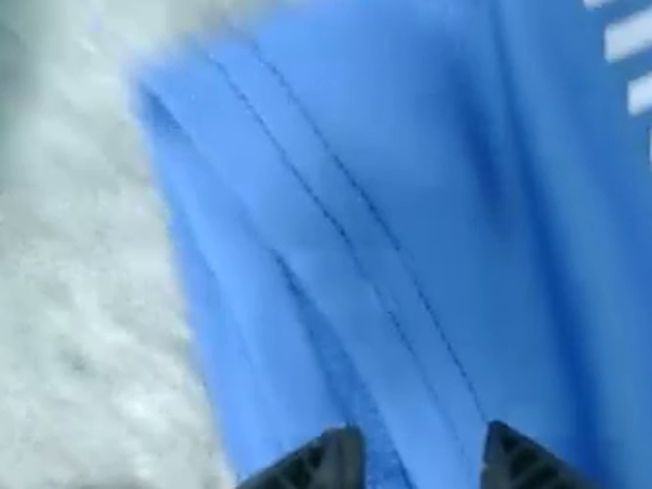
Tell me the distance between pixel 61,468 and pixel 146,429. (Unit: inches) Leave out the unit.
0.6
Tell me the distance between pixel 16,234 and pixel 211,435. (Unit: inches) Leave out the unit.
1.8
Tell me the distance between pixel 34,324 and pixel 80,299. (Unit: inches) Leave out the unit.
0.4
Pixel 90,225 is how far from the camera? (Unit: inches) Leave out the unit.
5.9
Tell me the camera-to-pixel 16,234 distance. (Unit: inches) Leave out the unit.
6.0
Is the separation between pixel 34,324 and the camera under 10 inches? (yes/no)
yes
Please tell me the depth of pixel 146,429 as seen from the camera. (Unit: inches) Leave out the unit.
5.9
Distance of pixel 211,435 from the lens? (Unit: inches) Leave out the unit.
5.9
